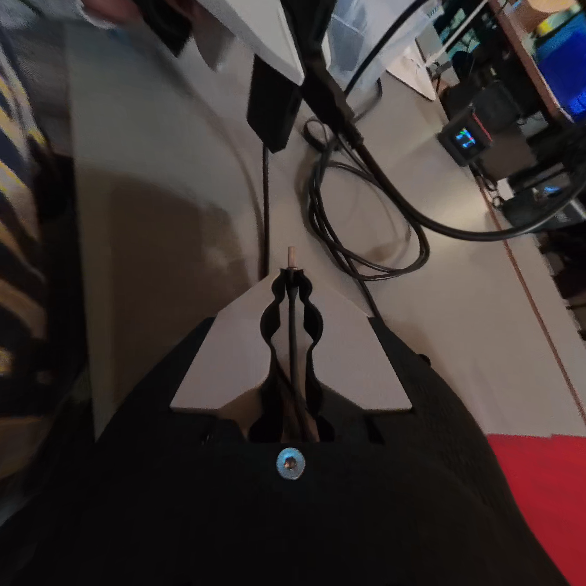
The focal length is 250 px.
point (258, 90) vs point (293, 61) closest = Point (293, 61)
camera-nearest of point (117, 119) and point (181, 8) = Point (181, 8)
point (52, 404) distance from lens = 115 millimetres
